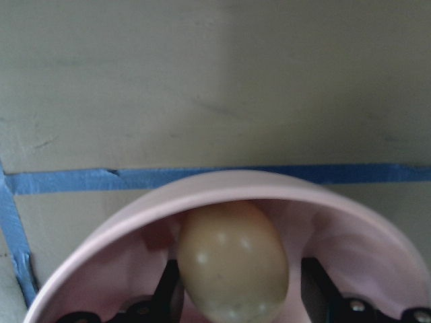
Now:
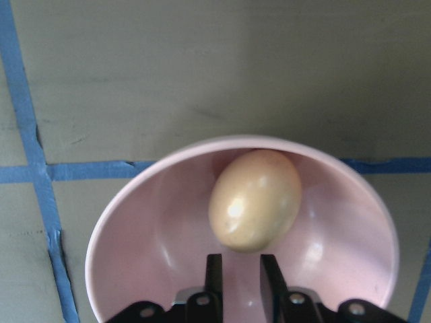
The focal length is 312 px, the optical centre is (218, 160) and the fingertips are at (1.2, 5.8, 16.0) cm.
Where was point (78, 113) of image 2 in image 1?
[41, 108]
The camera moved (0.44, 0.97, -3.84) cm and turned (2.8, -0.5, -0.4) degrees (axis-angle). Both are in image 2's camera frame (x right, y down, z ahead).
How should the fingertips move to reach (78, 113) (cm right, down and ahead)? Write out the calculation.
Same point in image 1: (41, 108)
Lens distortion: small
With the camera's turn undone = (41, 108) rotated by (-2.8, 0.5, 0.4) degrees = (46, 123)
Parallax in x = 46 - 78 = -32 px
Pixels from centre = 46 - 218 = -172 px
Depth = (focal length × move right - pixels from centre × move ahead) / parallax = (312 × 0.44 - (-172) × (-3.84)) / (-32) = (137.28 - 660.48) / (-32) = -523.2 / (-32) = 16.4 cm
Right of the camera = (x - centre x) × depth / focal length = (78 - 218) × 16.4 / 312 = -7.4 cm
Down from the camera = (y - centre y) × depth / focal length = (113 - 160) × 16.4 / 312 = -2.5 cm
From the fingertips = (right, down, depth) - fingertips = (-7.4, -2.5, 16.4) - (1.2, 5.8, 16.0) = (-8.6, -8.3, 0.4) cm
Between the fingers? no
